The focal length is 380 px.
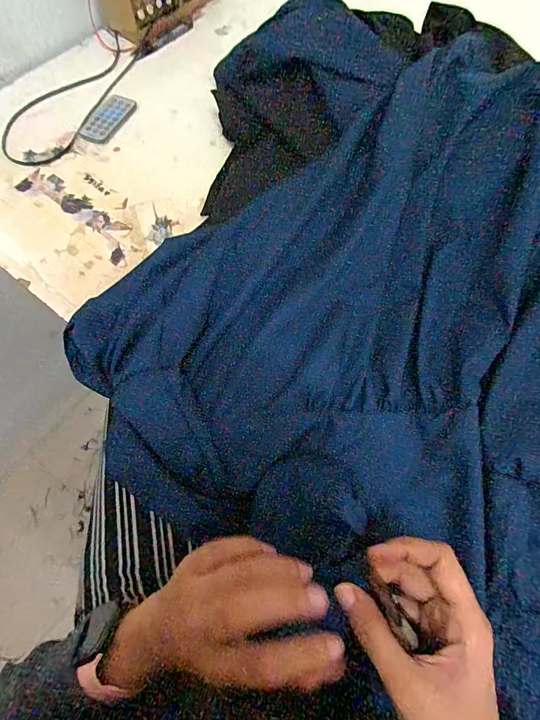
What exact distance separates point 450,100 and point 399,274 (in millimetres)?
201

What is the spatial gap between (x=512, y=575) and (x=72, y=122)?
700 mm

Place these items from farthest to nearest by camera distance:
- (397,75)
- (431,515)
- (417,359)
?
(397,75), (417,359), (431,515)

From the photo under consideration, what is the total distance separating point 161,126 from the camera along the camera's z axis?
0.514m

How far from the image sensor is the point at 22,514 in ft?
3.879

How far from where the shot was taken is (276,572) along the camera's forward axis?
0.686 feet

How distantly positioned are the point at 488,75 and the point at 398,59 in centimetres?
10.2

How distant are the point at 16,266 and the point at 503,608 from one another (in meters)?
0.572

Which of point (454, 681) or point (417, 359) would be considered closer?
point (454, 681)

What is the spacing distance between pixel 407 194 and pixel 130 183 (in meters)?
0.331

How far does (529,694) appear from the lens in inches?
11.00

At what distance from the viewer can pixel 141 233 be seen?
450 millimetres

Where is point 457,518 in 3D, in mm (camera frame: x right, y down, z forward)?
(156, 132, 319)

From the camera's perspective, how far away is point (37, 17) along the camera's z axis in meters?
0.528

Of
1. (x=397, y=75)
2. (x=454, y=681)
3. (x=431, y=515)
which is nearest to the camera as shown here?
(x=454, y=681)

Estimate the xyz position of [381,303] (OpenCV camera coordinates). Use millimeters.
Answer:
(113, -57, 386)

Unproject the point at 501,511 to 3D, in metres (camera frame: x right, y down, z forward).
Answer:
(0.190, 0.125, 0.315)

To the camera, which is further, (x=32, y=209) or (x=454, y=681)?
(x=32, y=209)

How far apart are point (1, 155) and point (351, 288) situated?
1.569ft

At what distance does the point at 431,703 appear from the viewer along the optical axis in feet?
0.693

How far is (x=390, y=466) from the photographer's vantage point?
1.155 ft

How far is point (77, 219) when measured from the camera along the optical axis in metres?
0.458

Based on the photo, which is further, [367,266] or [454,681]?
[367,266]
